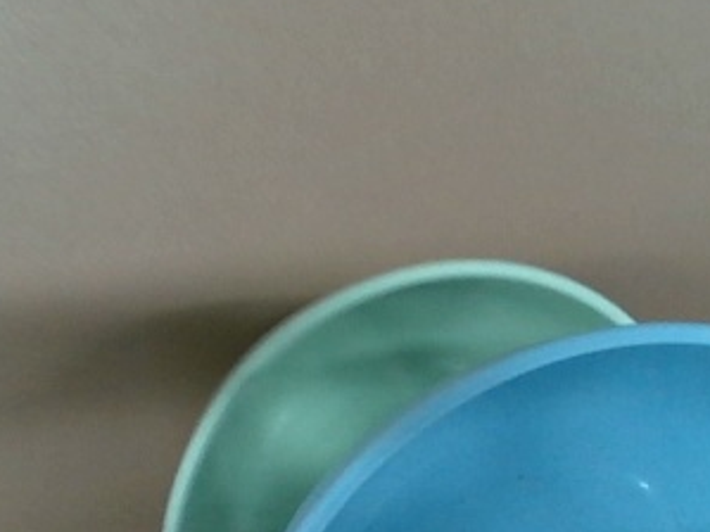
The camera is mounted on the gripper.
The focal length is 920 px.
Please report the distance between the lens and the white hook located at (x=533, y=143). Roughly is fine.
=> I don't see any white hook in this image.
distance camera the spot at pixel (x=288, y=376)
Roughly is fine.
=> 225 mm
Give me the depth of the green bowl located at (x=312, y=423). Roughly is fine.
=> 234 mm
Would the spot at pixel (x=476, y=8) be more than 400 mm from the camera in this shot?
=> No
